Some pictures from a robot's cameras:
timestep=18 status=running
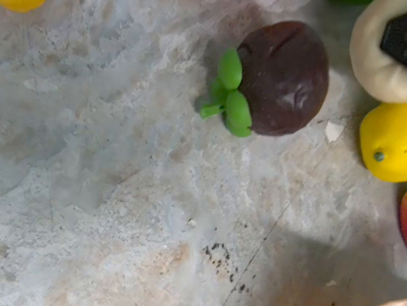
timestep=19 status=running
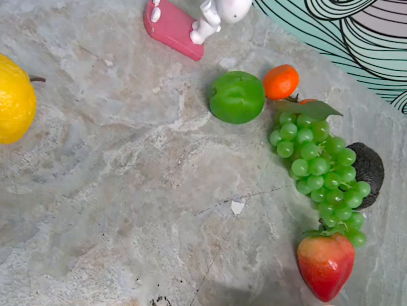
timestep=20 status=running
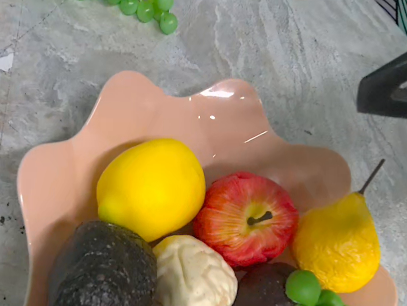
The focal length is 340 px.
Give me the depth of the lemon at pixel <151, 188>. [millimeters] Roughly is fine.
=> 200
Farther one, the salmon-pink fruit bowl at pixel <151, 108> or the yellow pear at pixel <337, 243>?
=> salmon-pink fruit bowl
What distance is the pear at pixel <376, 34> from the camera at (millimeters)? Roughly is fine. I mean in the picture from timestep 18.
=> 229
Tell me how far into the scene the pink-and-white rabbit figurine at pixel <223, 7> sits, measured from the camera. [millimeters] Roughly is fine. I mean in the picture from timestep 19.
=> 377
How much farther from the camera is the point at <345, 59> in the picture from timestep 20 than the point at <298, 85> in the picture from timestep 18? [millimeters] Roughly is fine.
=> 297
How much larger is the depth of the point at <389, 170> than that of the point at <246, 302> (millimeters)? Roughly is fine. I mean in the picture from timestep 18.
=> 42
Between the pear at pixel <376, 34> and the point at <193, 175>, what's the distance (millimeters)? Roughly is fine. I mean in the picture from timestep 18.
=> 130
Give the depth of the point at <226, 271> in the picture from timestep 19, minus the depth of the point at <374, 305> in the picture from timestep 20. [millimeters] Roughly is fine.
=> 93
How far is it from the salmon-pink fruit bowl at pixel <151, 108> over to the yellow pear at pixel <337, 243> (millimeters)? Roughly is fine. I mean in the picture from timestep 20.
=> 156
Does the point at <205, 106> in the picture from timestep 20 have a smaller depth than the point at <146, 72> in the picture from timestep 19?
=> Yes.
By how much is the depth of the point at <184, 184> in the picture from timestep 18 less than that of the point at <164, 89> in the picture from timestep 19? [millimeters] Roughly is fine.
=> 155
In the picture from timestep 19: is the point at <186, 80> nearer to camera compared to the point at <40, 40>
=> No.
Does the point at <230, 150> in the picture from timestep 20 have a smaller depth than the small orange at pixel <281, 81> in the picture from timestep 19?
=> Yes.
